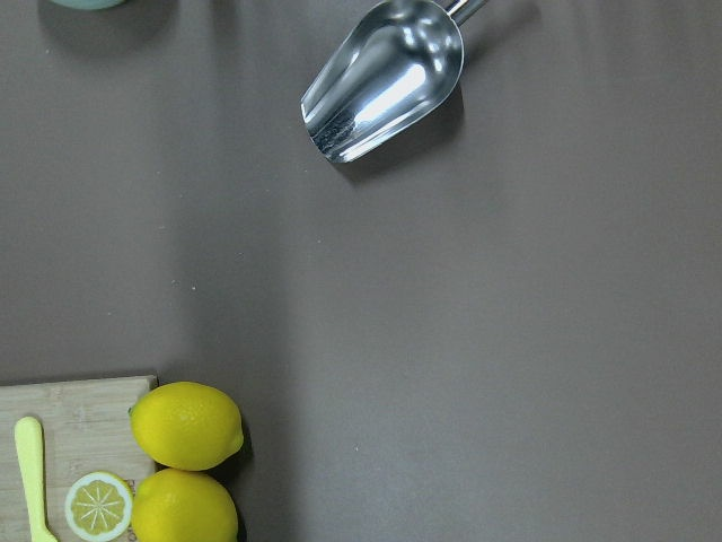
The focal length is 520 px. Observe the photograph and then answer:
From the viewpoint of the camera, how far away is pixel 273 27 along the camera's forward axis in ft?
1.541

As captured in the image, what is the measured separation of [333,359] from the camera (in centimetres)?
45.0

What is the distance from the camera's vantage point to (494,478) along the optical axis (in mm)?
437

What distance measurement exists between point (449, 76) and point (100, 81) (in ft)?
1.034

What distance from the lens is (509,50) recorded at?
454mm

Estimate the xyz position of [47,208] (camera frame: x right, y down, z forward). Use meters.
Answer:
(-0.286, -0.055, 0.474)

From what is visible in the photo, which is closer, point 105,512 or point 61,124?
point 105,512

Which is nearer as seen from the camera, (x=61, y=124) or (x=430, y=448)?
(x=430, y=448)

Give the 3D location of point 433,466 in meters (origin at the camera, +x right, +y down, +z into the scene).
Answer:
(0.060, 0.167, 0.440)

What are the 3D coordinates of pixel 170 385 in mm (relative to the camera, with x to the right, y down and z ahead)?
(-155, 94, 422)

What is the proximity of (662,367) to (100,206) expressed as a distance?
50.7cm

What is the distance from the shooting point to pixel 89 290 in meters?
0.467

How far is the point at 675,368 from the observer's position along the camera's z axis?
432 mm

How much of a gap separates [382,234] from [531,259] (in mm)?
129

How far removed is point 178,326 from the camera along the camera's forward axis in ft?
1.510

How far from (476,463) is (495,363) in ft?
0.281

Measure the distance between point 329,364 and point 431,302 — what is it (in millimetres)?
103

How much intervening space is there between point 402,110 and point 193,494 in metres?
0.347

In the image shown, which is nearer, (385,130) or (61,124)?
(385,130)

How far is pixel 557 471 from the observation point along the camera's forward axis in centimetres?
43.4

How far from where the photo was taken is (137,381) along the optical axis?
443mm
